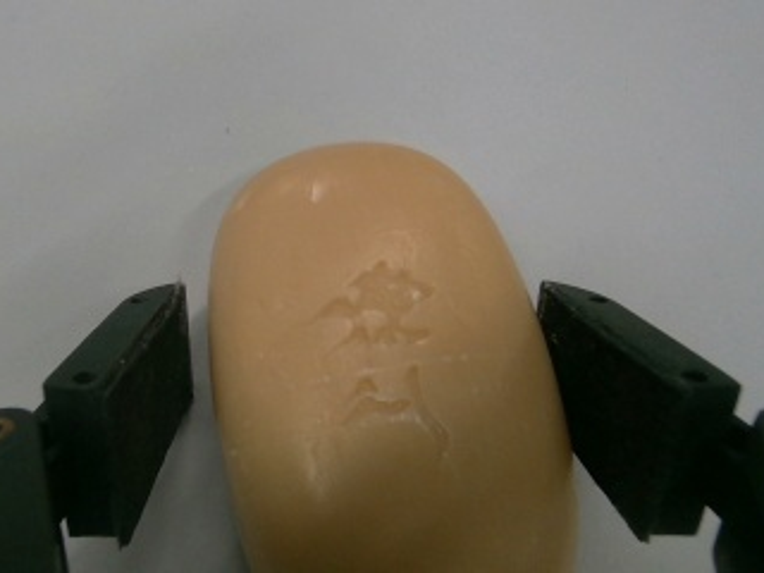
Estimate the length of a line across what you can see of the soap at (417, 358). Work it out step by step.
True size ≈ 5.2 cm
Endpoints: (211, 358), (547, 358)
Size in the image = 547 - 211 = 336 px
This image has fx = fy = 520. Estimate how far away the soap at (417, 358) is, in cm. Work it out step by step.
Distance = focal length × true size / size in the image = 520 × 5.2 / 336 = 8.0 cm
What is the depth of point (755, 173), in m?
0.120
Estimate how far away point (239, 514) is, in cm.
7.3
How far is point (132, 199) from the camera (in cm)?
11.6
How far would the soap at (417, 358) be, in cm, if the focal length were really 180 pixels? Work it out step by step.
Distance = focal length × true size / size in the image = 180 × 5.2 / 336 = 2.8 cm
